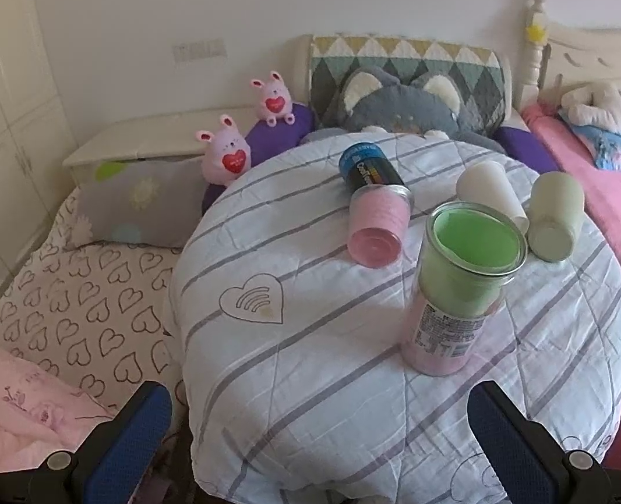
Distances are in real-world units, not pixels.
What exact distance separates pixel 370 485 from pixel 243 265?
252 millimetres

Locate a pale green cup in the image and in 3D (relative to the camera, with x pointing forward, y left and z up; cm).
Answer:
(556,224), at (32.8, -26.9, 3.5)

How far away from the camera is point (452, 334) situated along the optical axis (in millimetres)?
230

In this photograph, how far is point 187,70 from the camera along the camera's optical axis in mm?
1376

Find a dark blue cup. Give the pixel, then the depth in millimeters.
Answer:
[366,166], 413 millimeters

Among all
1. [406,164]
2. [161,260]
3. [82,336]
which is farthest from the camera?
[161,260]

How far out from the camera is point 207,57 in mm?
1323

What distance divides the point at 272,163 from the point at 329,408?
1.295 feet

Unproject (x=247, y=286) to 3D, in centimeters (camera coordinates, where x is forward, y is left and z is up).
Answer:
(35.9, 6.4, -3.4)

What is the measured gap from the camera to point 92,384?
73.5cm

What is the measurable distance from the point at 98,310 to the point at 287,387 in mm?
881

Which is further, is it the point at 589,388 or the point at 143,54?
the point at 143,54

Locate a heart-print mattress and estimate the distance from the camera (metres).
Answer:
(92,300), 0.943 metres

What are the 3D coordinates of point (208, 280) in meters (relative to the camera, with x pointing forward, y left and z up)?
(0.368, 0.107, -0.029)

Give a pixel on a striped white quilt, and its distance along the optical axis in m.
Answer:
[314, 364], 0.289 m

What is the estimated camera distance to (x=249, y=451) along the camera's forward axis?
27.6 cm

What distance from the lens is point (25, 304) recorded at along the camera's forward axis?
953 millimetres

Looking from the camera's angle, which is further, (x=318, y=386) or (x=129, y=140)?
(x=129, y=140)

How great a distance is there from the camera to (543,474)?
0.06 meters

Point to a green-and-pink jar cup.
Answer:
(459, 288)

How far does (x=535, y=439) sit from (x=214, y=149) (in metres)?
0.77

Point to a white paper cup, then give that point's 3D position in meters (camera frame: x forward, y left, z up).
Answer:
(491, 192), at (0.371, -0.207, 0.071)

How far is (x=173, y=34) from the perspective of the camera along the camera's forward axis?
49.77 inches
